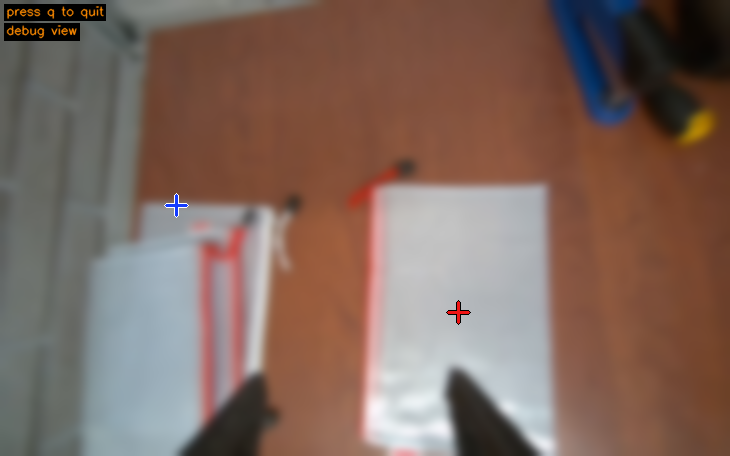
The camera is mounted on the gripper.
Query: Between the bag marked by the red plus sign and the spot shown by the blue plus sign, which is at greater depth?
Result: The more distant is the spot shown by the blue plus sign.
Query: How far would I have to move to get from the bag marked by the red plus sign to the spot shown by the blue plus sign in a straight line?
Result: Around 13.9in.
